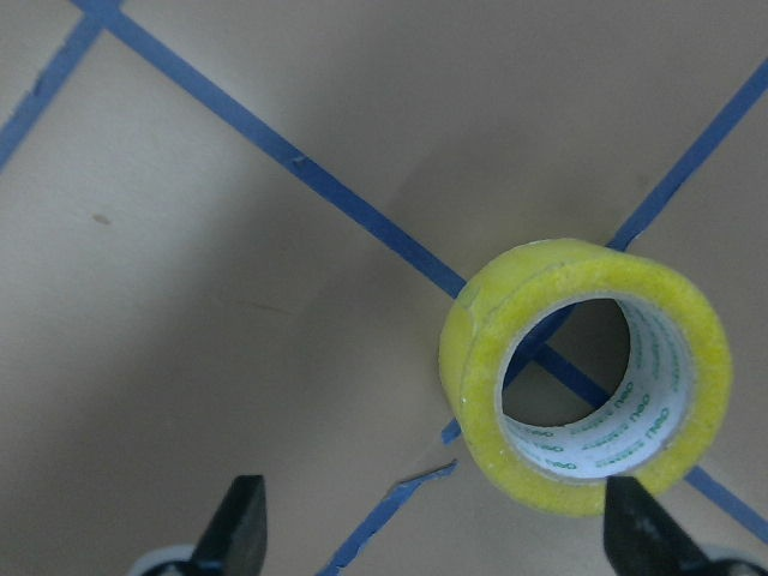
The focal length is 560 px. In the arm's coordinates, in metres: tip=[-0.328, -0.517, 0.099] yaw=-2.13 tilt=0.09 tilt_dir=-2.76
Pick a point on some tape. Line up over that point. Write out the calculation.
Tape: at (657, 425)
Spot straight below the gripper: (398, 374)
Gap right in the picture ≈ 0.106 m
Gap up in the picture ≈ -0.015 m
Picture right, in the arm's axes = (cos(yaw), sin(yaw)) = (cos(-2.13), sin(-2.13)) = (-0.531, -0.848)
Picture up, in the arm's axes = (-sin(yaw), cos(yaw)) = (0.848, -0.531)
Move = gap right · picture right + gap up · picture up = 0.106 · (-0.531, -0.848) + (-0.015) · (0.848, -0.531) = (-0.069, -0.082) m
Target = tip + move = (-0.328, -0.517) + (-0.069, -0.082) = (-0.397, -0.599) m
Length of the move = √((-0.069)² + (-0.082)²) = 0.107 m
Lined up before the move (within 0.02 m)? 0.107 ≥ 0.02, so no
